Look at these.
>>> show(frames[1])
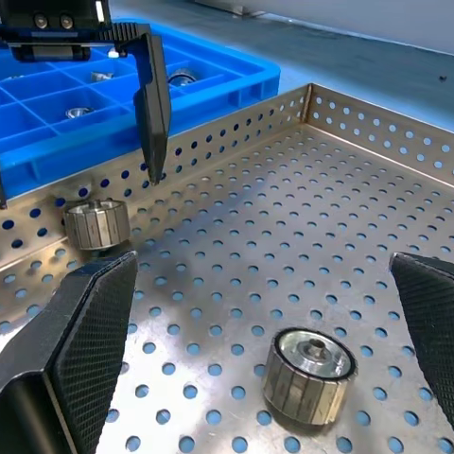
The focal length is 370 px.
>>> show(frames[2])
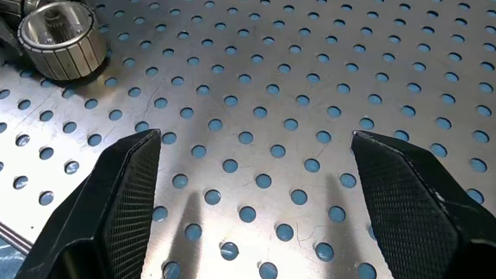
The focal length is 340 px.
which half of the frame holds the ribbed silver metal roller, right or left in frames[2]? Left.
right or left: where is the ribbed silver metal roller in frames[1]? Right.
